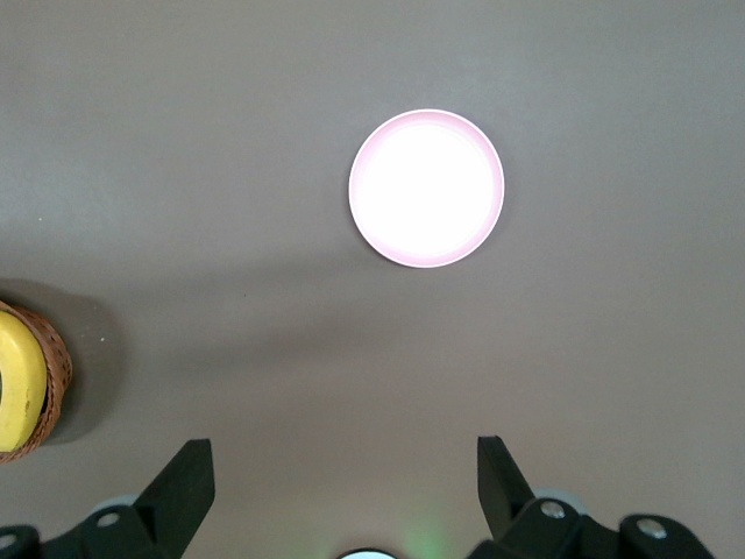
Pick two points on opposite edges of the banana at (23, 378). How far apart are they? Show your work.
Physical size ≈ 15.3 cm
Opposite edges: (23, 324), (23, 444)
Size in the image = 444 - 324 = 120 px
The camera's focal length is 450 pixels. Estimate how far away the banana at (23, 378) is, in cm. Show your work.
Distance = focal length * physical size / size in the image = 450 * 15.3 / 120 = 57.4 cm
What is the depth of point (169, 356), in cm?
63.8
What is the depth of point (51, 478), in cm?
67.7
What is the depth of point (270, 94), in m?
0.568
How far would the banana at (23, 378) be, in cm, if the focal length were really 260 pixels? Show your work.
Distance = focal length * physical size / size in the image = 260 * 15.3 / 120 = 33.1 cm
